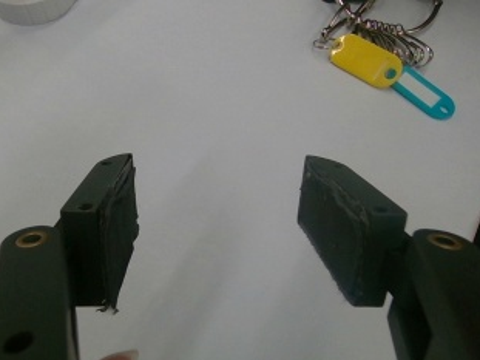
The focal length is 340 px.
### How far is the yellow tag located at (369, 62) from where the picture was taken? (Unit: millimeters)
Around 218 millimeters.

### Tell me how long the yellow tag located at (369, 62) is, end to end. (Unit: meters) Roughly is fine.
Roughly 0.05 meters at its longest.

